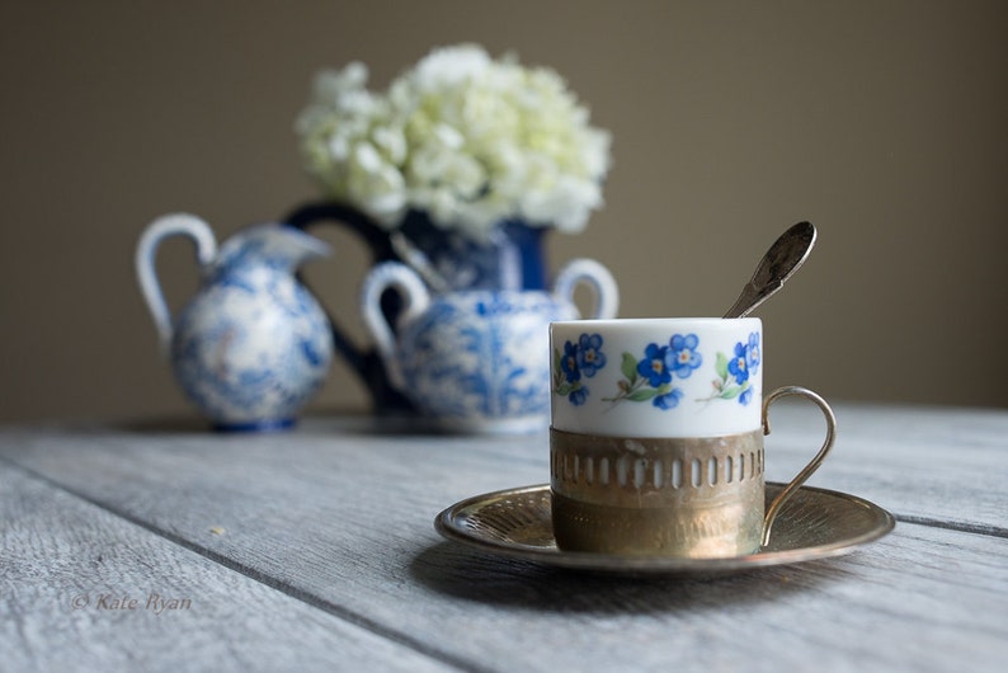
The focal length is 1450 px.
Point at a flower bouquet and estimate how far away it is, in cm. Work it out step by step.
Pixel: (456, 144)
Endpoints: (296, 128), (608, 159)
Size in pixels = √((608 - 296)² + (159 - 128)²) = 314 px
Actual size ≈ 14.7 cm
Distance = focal length · actual size / size in pixels = 1450 · 14.7 / 314 = 67.9 cm
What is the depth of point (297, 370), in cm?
65.4
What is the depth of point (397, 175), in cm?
66.9
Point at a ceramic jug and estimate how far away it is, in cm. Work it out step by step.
Pixel: (438, 254)
Endpoints: (321, 295), (545, 236)
Size in pixels = √((545 - 321)² + (295 - 236)²) = 232 px
Actual size ≈ 10.9 cm
Distance = focal length · actual size / size in pixels = 1450 · 10.9 / 232 = 68.1 cm
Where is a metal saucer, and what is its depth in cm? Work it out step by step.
Pixel: (789, 532)
Endpoints: (434, 525), (888, 532)
Size in pixels = √((888 - 434)² + (532 - 525)²) = 454 px
Actual size ≈ 11.8 cm
Distance = focal length · actual size / size in pixels = 1450 · 11.8 / 454 = 37.7 cm
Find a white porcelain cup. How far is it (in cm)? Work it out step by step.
Pixel: (664, 437)
Endpoints: (598, 320), (728, 554)
Size in pixels = √((728 - 598)² + (554 - 320)²) = 268 px
Actual size ≈ 6.6 cm
Distance = focal length · actual size / size in pixels = 1450 · 6.6 / 268 = 35.7 cm
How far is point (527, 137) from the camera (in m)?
0.685
